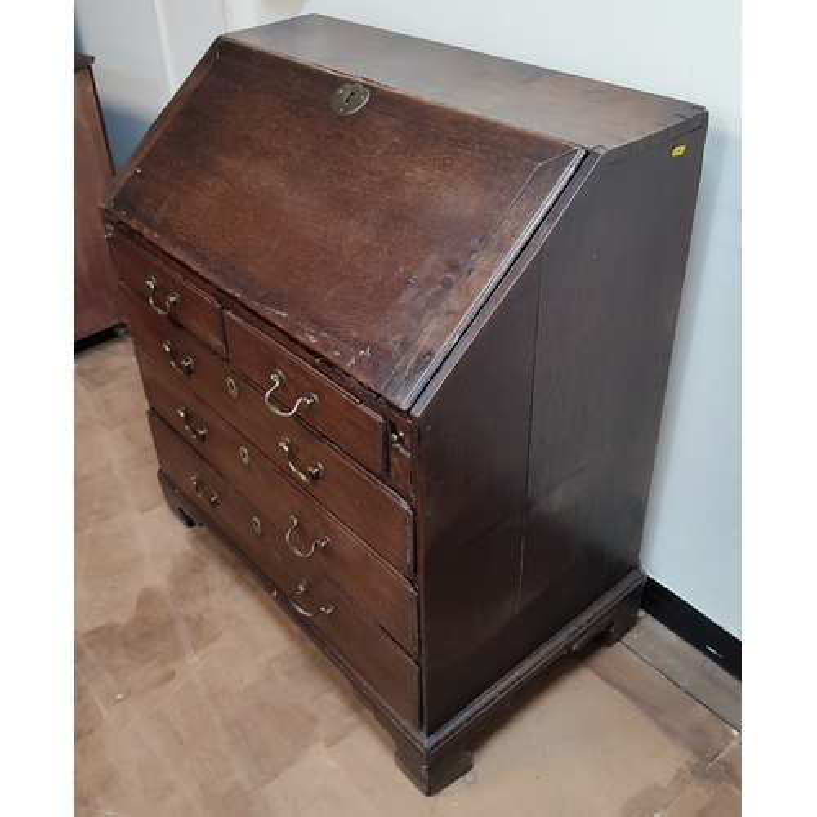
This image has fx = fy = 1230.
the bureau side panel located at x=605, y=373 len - 83 centimetres
